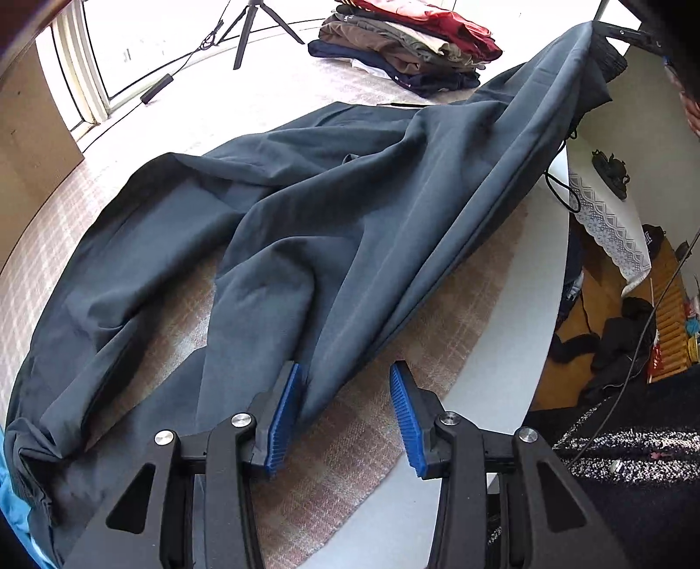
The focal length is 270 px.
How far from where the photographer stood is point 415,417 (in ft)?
0.26

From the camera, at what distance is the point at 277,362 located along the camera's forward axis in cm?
13.2

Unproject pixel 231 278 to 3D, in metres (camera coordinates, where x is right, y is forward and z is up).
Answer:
(-0.069, 0.151, 0.010)

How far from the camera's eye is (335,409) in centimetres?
14.6

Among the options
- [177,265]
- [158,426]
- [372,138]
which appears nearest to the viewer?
[158,426]

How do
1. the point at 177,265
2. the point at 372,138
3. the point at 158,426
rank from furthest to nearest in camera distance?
the point at 372,138 > the point at 177,265 > the point at 158,426

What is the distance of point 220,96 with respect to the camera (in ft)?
0.87

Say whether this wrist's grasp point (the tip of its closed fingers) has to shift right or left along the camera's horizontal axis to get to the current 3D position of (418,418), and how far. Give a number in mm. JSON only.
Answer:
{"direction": "right", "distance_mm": 23}

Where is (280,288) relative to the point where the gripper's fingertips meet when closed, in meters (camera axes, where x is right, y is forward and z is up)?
(-0.037, 0.019, 0.039)

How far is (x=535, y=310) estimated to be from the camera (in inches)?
7.27

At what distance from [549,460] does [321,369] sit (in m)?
0.10

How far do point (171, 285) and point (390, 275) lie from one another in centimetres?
14.8

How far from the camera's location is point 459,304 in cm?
17.9

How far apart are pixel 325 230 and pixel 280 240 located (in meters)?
0.03

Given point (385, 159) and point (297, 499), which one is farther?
point (385, 159)

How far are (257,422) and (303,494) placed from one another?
88 mm

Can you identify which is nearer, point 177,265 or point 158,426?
point 158,426

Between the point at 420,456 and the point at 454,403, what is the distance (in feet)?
0.33

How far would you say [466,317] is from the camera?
17.6 cm

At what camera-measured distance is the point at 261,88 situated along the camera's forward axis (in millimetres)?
274

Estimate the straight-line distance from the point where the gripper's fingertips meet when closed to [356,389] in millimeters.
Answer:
29

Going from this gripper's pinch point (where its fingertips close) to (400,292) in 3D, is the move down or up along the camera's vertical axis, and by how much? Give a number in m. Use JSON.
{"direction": "up", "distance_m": 0.036}

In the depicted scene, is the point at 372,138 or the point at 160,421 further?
the point at 372,138

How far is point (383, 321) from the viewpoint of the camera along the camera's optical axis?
11.8 cm

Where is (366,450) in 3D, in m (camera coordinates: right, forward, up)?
(0.011, 0.137, -0.089)

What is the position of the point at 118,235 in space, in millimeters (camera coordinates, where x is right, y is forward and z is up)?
(-187, 158, 49)

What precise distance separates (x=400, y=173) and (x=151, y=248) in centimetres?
18.7
